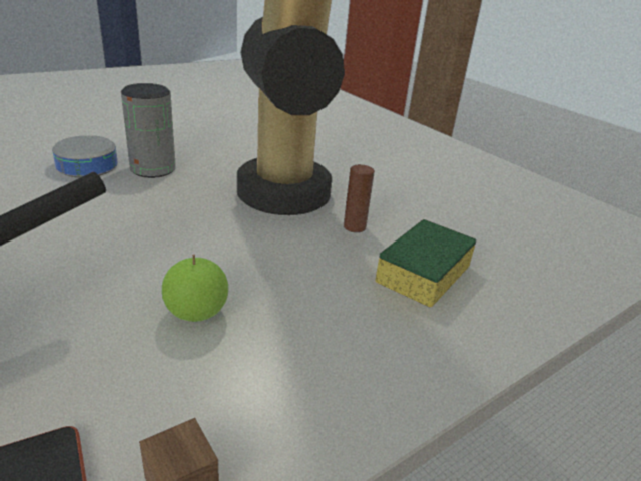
<question>Between the can @ <84, 155> and the cylinder @ <358, 197>, what's the distance? Tell me briefly.</question>
<answer>Around 0.389 metres, point to point.</answer>
<question>How far from the camera would you say the can @ <84, 155> is? Tell me briefly.</question>
<answer>Around 0.711 metres.</answer>
<question>camera to the sponge @ <425, 262> distance pls
Tell me briefly.</question>
<answer>0.538 metres.</answer>
<question>Next, the distance between pixel <451, 422> and the sponge @ <425, 262>. Tell me briefly.</question>
<answer>About 0.179 metres, straight-line.</answer>
<question>Are the camera and pixel <294, 159> less than 0.5 metres apart? Return a boolean.</question>
<answer>False</answer>
<question>Estimate the camera's range to pixel <478, 444>. Tell me briefly.</question>
<answer>The depth is 1.458 metres.</answer>
